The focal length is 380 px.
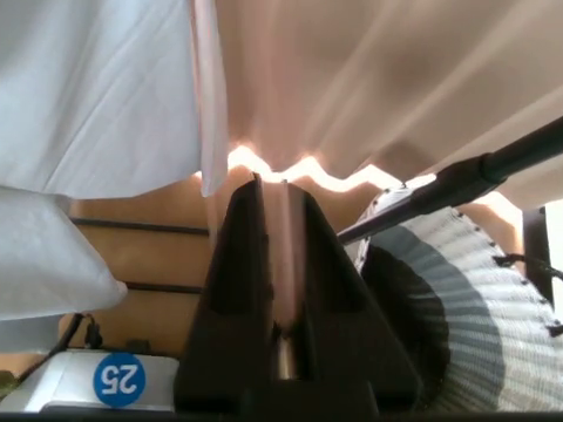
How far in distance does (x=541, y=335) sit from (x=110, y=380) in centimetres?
75.5

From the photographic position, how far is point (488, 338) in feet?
2.559

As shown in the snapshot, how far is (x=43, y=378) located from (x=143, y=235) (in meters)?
0.421

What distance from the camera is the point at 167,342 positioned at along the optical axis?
36.79 inches

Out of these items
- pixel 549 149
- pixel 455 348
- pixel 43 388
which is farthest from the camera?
pixel 455 348

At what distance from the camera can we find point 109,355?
698mm

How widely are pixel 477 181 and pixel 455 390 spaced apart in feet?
2.424

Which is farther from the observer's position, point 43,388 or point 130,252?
point 130,252

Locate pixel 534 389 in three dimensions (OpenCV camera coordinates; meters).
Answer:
(0.429, 0.306, 0.691)

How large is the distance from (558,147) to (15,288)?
0.469m

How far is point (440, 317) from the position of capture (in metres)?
0.900

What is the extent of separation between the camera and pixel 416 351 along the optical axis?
3.134ft

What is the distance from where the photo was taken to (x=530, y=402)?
0.695m

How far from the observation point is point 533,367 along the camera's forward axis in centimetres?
69.4

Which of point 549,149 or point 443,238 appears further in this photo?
point 443,238

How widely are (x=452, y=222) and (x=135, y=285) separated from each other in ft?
2.405

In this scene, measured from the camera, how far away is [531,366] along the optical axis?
696 mm

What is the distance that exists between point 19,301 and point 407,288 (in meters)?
0.808

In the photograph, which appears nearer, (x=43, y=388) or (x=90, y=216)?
(x=43, y=388)

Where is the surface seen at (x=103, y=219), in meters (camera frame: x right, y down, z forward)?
(-0.465, 0.023, 0.954)

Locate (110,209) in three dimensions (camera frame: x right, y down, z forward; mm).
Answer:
(-452, -4, 968)

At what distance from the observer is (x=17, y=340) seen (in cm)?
53.5

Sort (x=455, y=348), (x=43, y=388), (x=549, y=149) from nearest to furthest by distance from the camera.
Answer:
(x=549, y=149) < (x=43, y=388) < (x=455, y=348)
